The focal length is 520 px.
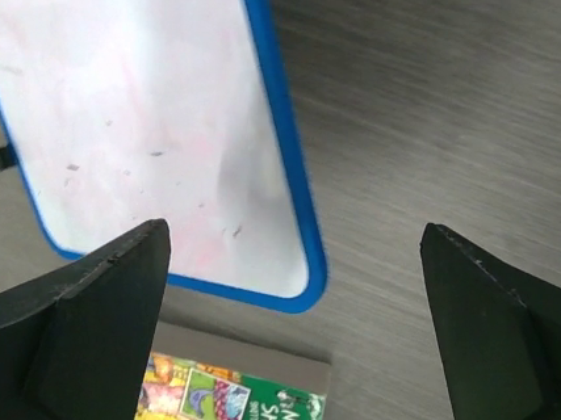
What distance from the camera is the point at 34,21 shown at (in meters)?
0.225

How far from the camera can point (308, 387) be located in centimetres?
30.7

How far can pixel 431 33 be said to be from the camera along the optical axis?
9.68 inches

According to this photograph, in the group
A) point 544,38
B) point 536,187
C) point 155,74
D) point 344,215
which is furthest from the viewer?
point 344,215

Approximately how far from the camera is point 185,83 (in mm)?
176

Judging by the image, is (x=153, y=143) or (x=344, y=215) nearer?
(x=153, y=143)

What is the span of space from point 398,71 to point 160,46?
0.130 metres

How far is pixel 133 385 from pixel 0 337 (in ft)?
0.192

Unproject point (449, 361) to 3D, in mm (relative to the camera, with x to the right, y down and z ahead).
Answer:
(40, 35, 121)

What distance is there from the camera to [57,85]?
0.236 m

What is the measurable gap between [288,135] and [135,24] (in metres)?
0.074

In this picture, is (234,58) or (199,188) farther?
(199,188)

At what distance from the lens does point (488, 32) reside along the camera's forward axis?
239 mm

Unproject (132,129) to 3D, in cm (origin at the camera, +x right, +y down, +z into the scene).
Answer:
(-6.0, -3.3, 21.0)

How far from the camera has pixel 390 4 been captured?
246mm

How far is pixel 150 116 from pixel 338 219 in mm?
132

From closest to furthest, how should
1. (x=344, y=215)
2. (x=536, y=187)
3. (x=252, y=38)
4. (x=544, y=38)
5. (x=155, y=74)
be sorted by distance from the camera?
(x=252, y=38), (x=155, y=74), (x=544, y=38), (x=536, y=187), (x=344, y=215)

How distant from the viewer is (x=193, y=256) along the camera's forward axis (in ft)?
0.687

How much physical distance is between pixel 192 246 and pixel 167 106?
0.056 metres

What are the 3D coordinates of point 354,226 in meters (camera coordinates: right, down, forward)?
(0.042, 0.009, 0.292)

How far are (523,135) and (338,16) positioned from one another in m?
0.112

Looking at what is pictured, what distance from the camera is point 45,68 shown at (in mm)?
236

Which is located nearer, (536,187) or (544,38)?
(544,38)
